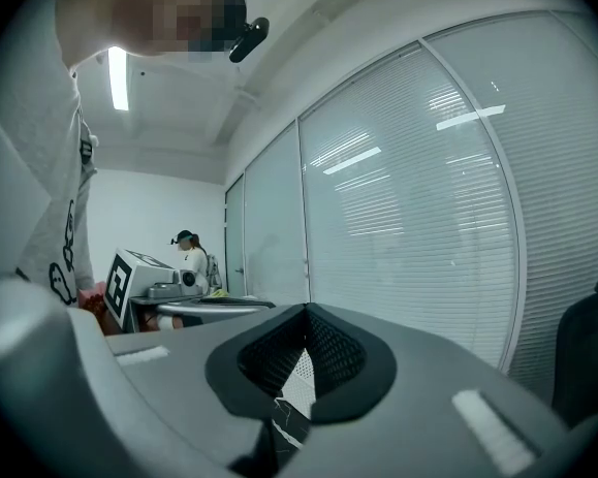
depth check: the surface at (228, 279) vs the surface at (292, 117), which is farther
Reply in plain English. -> Of the surface at (228, 279) and the surface at (292, 117), the more distant from the viewpoint is the surface at (228, 279).
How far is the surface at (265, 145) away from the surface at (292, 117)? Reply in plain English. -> From the surface at (265, 145) to the surface at (292, 117) it is 0.54 m.
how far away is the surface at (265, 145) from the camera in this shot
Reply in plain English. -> The surface at (265, 145) has a depth from the camera of 1.79 m.
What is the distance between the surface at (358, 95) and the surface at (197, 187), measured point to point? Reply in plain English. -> The 3D distance between the surface at (358, 95) and the surface at (197, 187) comes to 3.23 m.
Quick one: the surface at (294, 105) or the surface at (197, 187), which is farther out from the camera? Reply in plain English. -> In terms of distance to the camera, between the surface at (197, 187) and the surface at (294, 105) the larger belongs to the surface at (197, 187).
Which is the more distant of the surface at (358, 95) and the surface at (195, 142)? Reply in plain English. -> Comparing the surface at (358, 95) with the surface at (195, 142), the object at greater depth is the surface at (195, 142).
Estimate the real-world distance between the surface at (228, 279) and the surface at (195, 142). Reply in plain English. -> As the crow flies, the surface at (228, 279) to the surface at (195, 142) is 3.02 m.
